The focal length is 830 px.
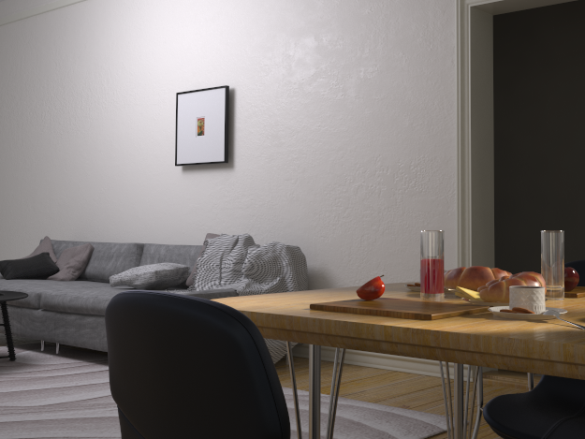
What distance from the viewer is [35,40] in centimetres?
806

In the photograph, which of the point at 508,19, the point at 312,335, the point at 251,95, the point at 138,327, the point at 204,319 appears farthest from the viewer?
the point at 508,19

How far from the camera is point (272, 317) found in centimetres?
143

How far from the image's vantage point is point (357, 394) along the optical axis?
4.42 m

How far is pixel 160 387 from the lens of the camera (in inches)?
45.2

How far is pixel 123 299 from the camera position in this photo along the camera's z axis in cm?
119

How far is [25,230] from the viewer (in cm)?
810

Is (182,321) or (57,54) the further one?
(57,54)

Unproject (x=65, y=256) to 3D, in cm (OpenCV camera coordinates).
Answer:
(-183, 30, 683)

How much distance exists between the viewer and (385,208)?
520 cm

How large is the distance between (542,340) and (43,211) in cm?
730

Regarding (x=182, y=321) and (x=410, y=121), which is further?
(x=410, y=121)

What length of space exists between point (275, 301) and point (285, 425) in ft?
2.04

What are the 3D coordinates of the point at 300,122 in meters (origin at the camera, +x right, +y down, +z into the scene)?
(0.06, -0.67, 5.69)

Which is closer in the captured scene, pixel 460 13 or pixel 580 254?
pixel 460 13

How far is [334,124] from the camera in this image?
18.0ft

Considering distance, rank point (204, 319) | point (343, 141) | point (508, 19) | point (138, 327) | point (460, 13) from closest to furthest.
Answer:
point (204, 319)
point (138, 327)
point (460, 13)
point (343, 141)
point (508, 19)

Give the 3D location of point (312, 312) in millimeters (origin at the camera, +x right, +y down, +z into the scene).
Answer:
(35, 161, 1452)

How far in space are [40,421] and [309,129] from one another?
8.79ft

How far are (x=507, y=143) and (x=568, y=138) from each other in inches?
25.6

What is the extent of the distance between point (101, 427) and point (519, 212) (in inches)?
219

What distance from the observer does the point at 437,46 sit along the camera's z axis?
16.2ft

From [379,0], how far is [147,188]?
263cm
